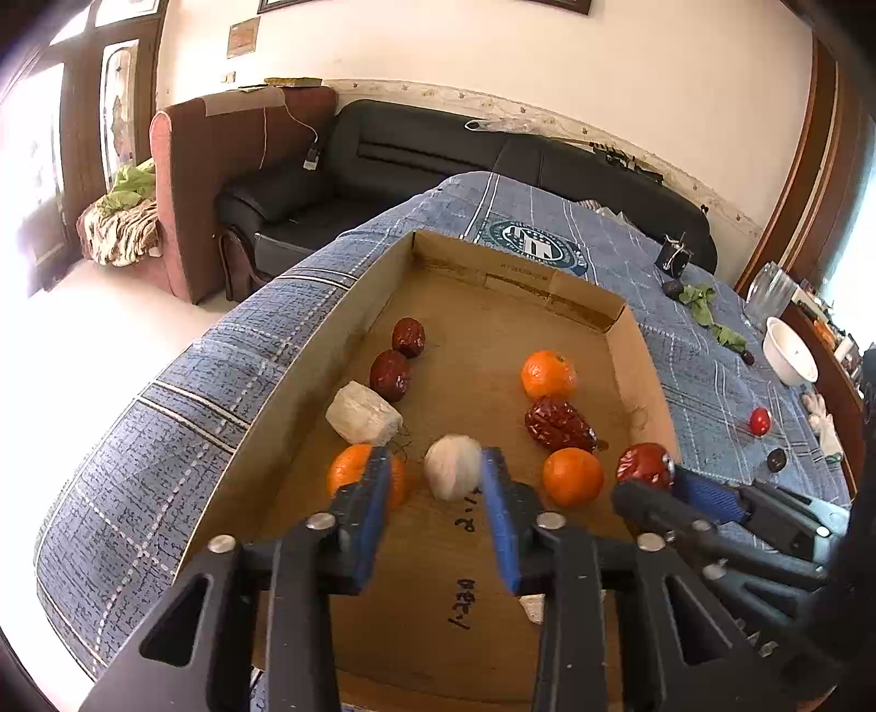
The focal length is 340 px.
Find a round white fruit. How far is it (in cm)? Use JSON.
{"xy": [452, 466], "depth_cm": 14.1}
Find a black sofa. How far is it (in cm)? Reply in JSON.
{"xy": [384, 165], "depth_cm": 126.7}
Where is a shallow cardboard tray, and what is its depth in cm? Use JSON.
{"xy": [307, 351], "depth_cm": 15.5}
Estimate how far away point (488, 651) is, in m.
0.102
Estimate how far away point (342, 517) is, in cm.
7.5
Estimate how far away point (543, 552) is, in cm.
7.0
